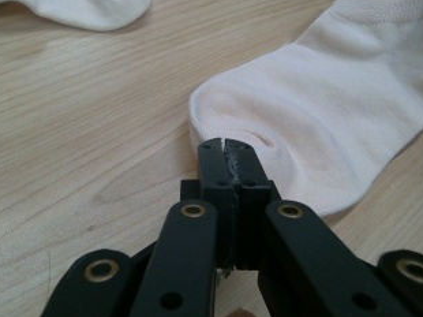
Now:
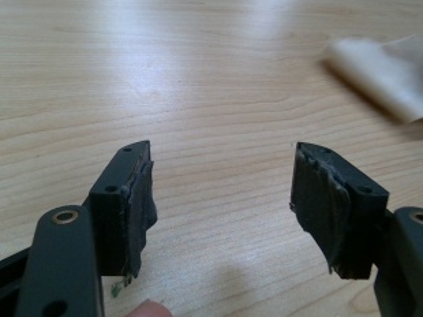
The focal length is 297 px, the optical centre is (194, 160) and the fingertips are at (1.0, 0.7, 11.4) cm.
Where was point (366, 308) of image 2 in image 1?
[114, 195]
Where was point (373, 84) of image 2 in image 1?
out of view
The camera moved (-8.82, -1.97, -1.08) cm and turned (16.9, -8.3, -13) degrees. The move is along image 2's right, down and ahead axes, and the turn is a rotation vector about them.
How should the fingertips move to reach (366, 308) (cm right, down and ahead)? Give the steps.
Match in image 1: (114, 195)
Lens distortion: small
Without the rotation = (114, 195) rotated by (-16.9, 8.3, 13) degrees = (138, 271)
Disparity in x = 138 - 366 = -228 px
Pixels from centre = 138 - 194 = -56 px
Depth = (focal length * move right - pixels from centre * move ahead) / disparity = (297 * (-8.82) - (-56) * (-1.08)) / (-228) = (-2619.54 - 60.48) / (-228) = -2680.02 / (-228) = 11.8 cm
Right of the camera = (x - centre x) * depth / focal length = (366 - 194) * 11.8 / 297 = 6.8 cm
Down from the camera = (y - centre y) * depth / focal length = (308 - 160) * 11.8 / 297 = 5.9 cm
Offset = (right, down, depth) - fingertips = (6.8, 5.9, 11.8) - (1.0, 0.7, 11.4) = (5.8, 5.2, 0.4) cm
Between the fingers? no
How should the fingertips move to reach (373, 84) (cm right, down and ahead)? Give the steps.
Match in image 1: out of view, so can't triangulate
Estimated depth ≈ 23.1 cm
Right of the camera ≈ 14.1 cm
Down from the camera ≈ -6.0 cm
Offset = (right, down, depth) - fingertips = (14.1, -6.0, 23.1) - (1.0, 0.7, 11.4) = (13.1, -6.7, 11.7) cm
Between the fingers? no
